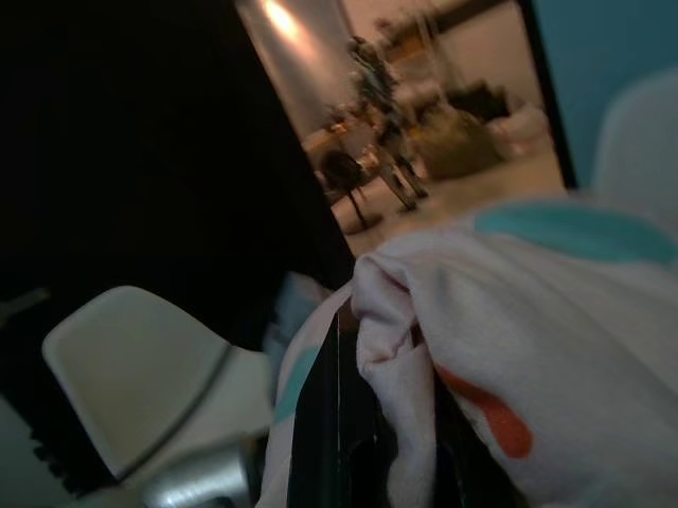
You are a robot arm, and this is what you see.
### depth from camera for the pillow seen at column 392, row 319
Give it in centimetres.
7.8 centimetres

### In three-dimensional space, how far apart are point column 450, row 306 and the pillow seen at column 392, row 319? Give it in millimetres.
11 millimetres

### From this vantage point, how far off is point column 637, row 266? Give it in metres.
0.101 metres

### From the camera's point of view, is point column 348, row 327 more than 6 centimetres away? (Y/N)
Y

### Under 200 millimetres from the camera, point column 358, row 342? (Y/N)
Y

